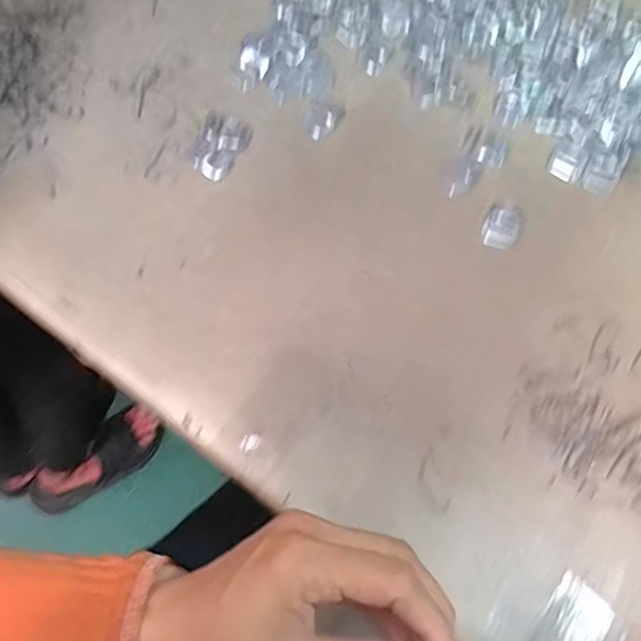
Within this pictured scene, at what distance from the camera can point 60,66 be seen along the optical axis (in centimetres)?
51.9

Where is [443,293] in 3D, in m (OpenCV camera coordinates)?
(0.093, -0.021, 0.445)

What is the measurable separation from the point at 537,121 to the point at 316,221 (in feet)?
0.74

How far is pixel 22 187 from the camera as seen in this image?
1.541ft

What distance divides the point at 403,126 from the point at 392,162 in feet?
0.15

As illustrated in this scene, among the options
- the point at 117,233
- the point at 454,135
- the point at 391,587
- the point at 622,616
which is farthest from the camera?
the point at 454,135

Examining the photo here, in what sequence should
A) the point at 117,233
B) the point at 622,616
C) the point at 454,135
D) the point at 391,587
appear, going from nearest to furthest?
the point at 391,587 → the point at 622,616 → the point at 117,233 → the point at 454,135

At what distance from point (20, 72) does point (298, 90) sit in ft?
0.81

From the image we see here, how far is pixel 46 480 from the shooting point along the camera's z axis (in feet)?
3.58

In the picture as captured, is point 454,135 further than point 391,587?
Yes

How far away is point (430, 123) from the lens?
0.52 meters

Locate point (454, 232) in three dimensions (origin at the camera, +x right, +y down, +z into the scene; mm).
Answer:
(107, -70, 469)

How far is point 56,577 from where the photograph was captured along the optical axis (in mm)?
259

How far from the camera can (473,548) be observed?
378 mm

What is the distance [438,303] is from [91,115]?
335mm

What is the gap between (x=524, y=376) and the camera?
423mm

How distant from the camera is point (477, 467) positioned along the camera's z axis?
39.5cm

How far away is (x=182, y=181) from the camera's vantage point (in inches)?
19.03

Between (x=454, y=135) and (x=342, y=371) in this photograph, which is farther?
(x=454, y=135)

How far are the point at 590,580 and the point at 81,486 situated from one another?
0.98m

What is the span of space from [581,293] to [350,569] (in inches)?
12.48

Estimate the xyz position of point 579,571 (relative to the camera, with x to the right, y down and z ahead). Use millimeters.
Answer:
(164, 159, 373)

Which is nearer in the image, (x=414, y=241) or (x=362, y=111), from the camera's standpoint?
(x=414, y=241)
